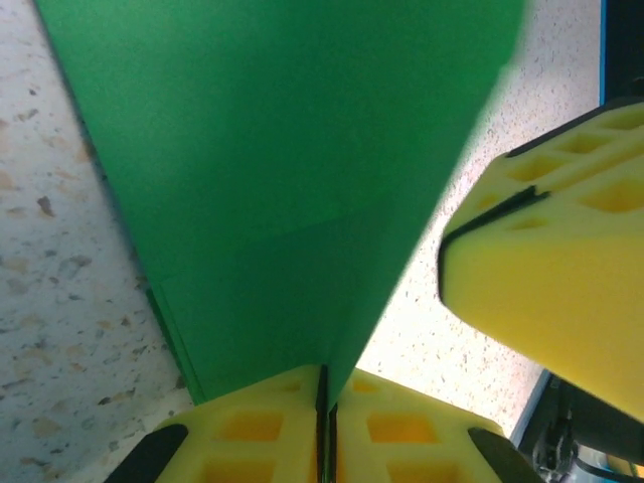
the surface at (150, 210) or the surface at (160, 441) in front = the surface at (160, 441)
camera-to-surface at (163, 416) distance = 8.9 centimetres
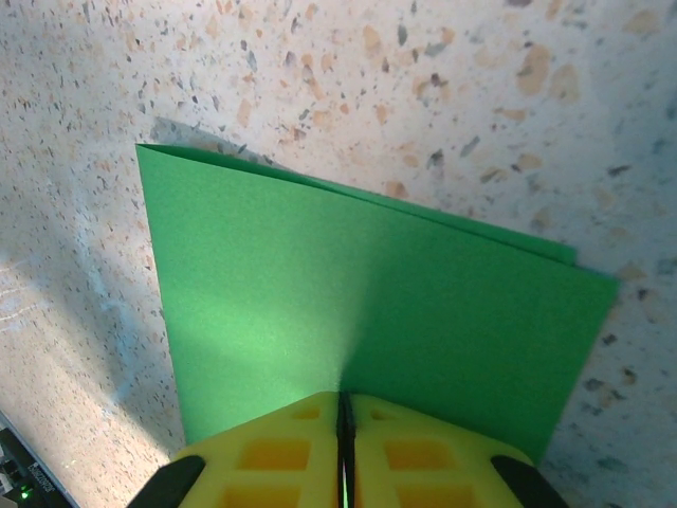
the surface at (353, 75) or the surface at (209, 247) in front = the surface at (353, 75)
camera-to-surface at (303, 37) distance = 6.9 centimetres
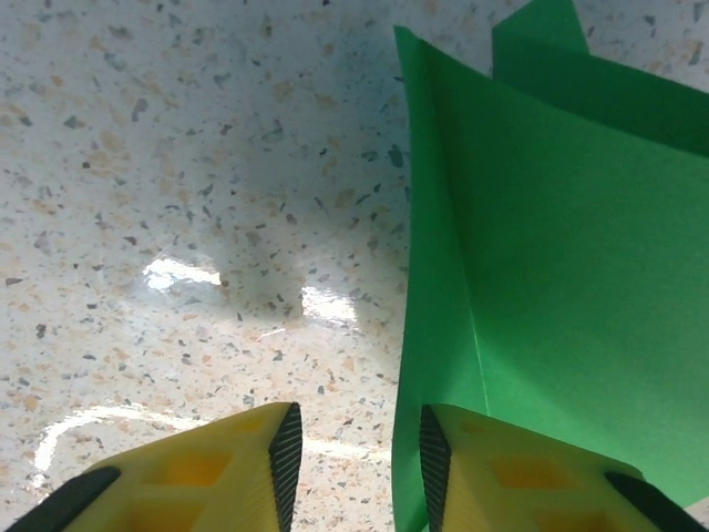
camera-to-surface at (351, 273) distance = 10.9 centimetres
